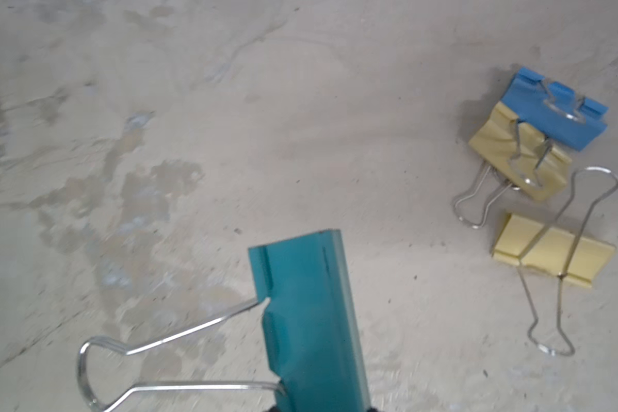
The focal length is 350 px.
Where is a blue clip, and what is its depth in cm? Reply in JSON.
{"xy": [565, 116], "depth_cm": 18.4}
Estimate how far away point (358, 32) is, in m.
0.229
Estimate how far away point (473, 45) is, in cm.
21.6
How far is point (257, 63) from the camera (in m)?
0.238
